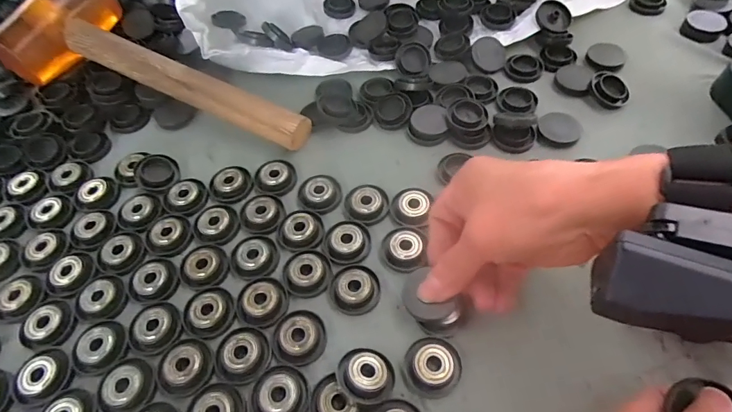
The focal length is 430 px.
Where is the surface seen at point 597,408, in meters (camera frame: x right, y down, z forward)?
(0.123, 0.108, 0.228)

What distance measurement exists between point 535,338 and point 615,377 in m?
0.045

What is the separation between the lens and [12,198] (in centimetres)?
33.6

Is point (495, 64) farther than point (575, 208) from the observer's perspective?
Yes

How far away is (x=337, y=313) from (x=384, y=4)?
12.92 inches

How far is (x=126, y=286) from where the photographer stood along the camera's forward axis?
0.285m

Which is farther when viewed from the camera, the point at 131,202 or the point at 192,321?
the point at 131,202

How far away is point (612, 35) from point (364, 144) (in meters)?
0.261

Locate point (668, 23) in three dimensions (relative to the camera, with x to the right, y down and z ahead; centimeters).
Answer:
(29.2, -17.6, 41.1)

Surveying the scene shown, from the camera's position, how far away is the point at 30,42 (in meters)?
0.376

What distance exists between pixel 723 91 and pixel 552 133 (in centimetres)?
14.1

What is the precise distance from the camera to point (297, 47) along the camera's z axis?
16.24 inches

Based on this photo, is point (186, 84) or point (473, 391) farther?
point (186, 84)

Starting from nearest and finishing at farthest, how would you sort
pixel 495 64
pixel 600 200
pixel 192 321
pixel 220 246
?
pixel 600 200 < pixel 192 321 < pixel 220 246 < pixel 495 64

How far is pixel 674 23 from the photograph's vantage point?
0.409m

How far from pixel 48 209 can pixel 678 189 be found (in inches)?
15.82

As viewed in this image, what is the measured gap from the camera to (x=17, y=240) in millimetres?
313

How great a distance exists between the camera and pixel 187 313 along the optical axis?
0.271 meters

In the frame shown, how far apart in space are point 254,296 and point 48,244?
0.542ft

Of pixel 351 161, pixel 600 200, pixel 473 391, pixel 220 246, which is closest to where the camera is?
pixel 600 200

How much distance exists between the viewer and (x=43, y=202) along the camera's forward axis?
0.331m

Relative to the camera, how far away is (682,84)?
36.5cm

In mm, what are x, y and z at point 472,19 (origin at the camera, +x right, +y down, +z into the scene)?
(103, -181, 413)
